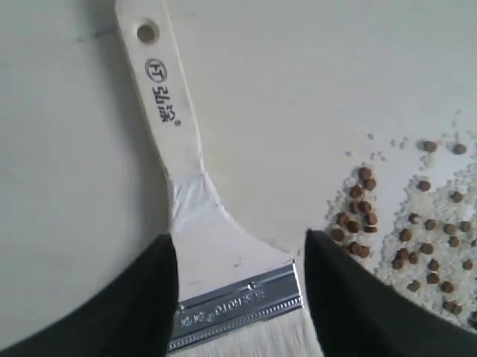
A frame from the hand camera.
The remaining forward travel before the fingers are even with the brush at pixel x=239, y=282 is 6.3 centimeters.
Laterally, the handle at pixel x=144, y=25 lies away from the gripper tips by 4.7 centimeters left.
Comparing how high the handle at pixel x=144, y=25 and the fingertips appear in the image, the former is higher.
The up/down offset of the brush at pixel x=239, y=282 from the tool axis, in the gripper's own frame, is 6.0 centimeters down.
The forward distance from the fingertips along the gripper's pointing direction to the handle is 9.2 centimeters.
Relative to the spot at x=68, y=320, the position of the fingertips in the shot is higher.
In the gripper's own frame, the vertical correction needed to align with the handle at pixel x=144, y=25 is 7.1 centimeters up.
